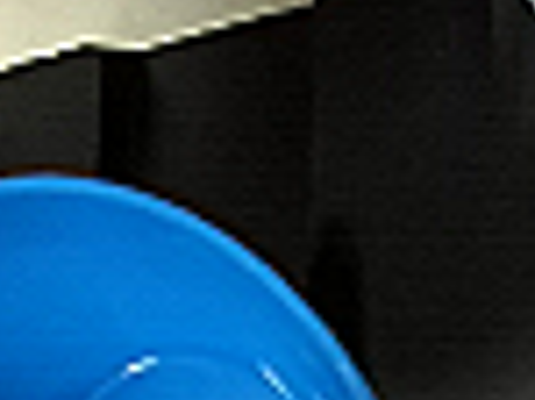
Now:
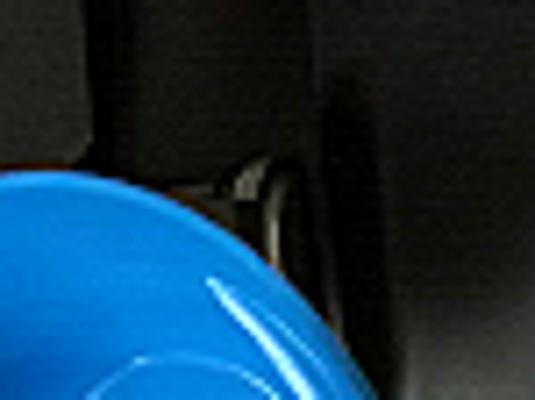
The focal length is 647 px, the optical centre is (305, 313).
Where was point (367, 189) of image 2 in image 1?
[352, 330]
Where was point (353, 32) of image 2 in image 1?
[350, 183]
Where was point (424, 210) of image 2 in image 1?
[405, 357]
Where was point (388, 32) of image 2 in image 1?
[383, 187]
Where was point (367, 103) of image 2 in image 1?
[358, 249]
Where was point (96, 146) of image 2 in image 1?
hidden
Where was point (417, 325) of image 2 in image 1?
out of view
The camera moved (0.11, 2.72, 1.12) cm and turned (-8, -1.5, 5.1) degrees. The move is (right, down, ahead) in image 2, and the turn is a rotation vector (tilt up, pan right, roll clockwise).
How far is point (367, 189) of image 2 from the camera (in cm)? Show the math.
Match in image 1: (352, 330)
Lens distortion: small
Without the rotation = (352, 330) rotated by (8, 1.5, -5.1) degrees = (367, 234)
Disparity in y = 234 - 189 = 45 px
Pixels from centre = 234 - 313 = -79 px
Depth = (focal length · move down - pixels from centre · move ahead) / disparity = (647 · 2.72 - (-79) · 1.12) / 45 = (1759.84 - (-88.48)) / 45 = 1848.32 / 45 = 41.1 cm
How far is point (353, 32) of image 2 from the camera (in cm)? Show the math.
Match in image 1: (350, 183)
Lens distortion: small
Without the rotation = (350, 183) rotated by (8, 1.5, -5.1) degrees = (353, 81)
Disparity in y = 81 - 32 = 49 px
Pixels from centre = 81 - 313 = -232 px
Depth = (focal length · move down - pixels from centre · move ahead) / disparity = (647 · 2.72 - (-232) · 1.12) / 49 = (1759.84 - (-259.84)) / 49 = 2019.68 / 49 = 41.2 cm
